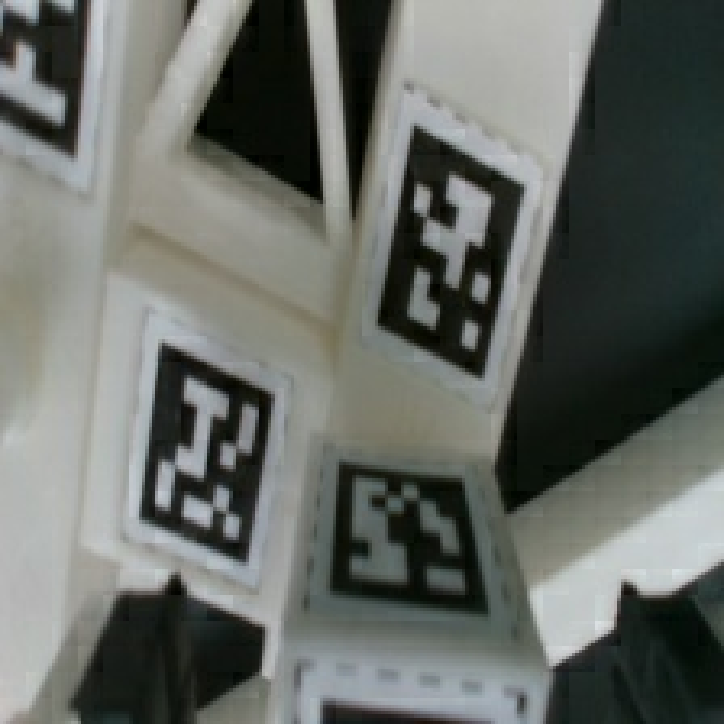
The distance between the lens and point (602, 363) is 19.6 centimetres.
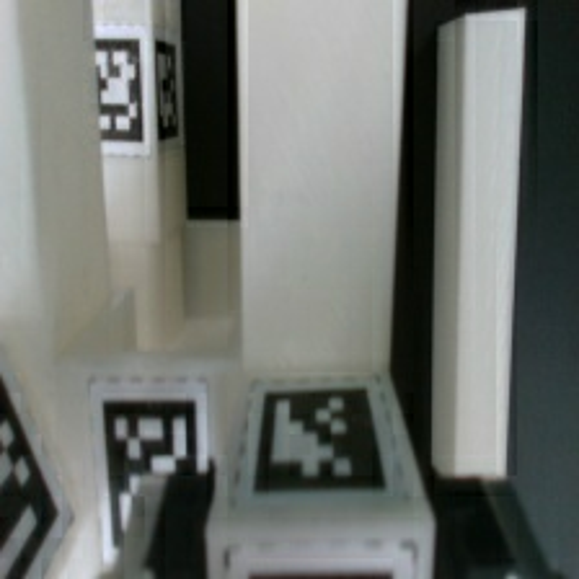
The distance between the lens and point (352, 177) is 7.3 centimetres.
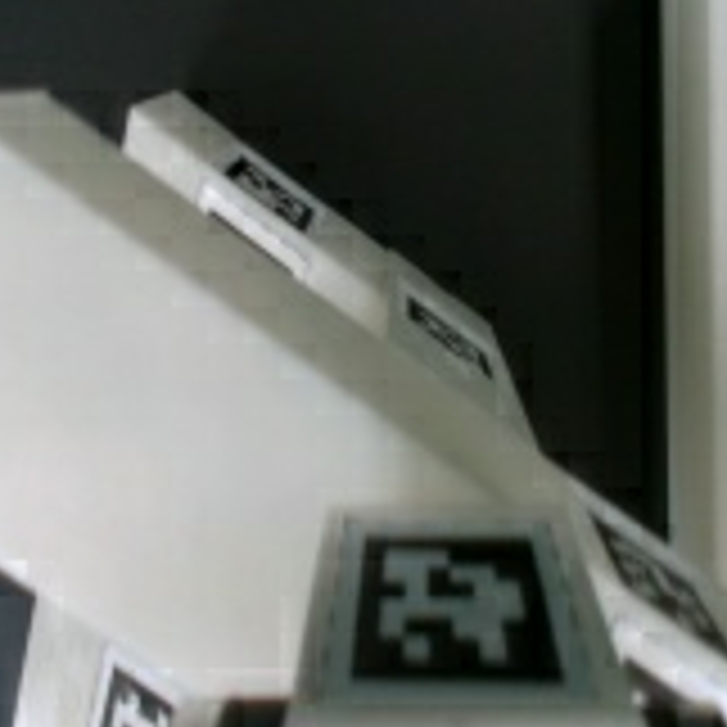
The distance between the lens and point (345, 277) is 15.4 centimetres.
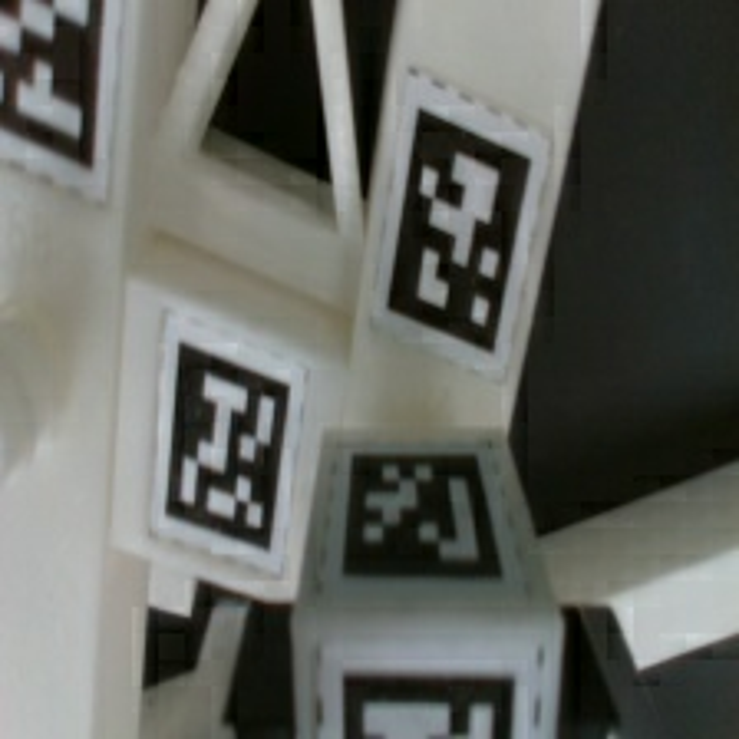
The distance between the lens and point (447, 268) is 8.9 centimetres.
